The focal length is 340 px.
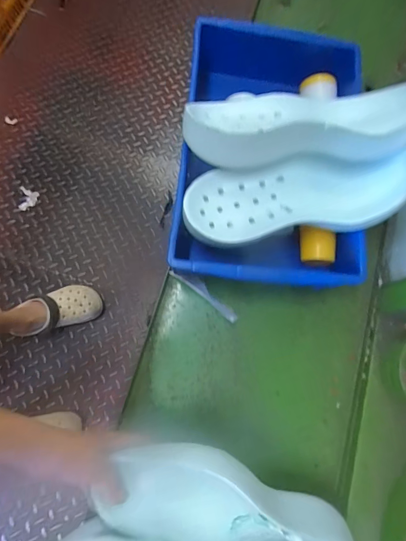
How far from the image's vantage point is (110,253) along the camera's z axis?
0.991 m

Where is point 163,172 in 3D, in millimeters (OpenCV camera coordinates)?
(-126, -311, 1074)

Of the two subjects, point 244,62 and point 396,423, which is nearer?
point 396,423

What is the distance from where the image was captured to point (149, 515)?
1.253ft

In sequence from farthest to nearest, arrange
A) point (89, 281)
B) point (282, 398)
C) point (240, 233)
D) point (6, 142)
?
point (6, 142) → point (89, 281) → point (282, 398) → point (240, 233)

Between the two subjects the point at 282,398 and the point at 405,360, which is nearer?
the point at 405,360

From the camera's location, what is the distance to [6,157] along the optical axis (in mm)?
1080

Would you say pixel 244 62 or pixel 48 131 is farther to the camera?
pixel 48 131

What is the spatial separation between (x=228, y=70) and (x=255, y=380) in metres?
0.584

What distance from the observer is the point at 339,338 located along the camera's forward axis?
21.68 inches

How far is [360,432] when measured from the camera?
49.9 cm

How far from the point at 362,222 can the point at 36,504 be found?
0.940 meters

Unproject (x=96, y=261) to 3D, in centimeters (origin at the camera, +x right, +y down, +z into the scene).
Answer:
(-30.5, -2.6, 97.6)

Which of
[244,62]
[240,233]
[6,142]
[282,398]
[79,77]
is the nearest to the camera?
[240,233]

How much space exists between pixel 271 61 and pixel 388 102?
0.876 ft

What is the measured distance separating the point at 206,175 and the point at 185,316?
0.737ft

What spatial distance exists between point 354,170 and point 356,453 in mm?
404

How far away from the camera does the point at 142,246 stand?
1004mm

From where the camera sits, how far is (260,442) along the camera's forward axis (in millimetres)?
527

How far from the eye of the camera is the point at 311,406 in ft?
1.728

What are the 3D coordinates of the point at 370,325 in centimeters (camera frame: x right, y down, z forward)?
(27.3, 9.0, 55.1)

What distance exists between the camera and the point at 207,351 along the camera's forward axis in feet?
1.780

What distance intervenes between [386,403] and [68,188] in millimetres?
981
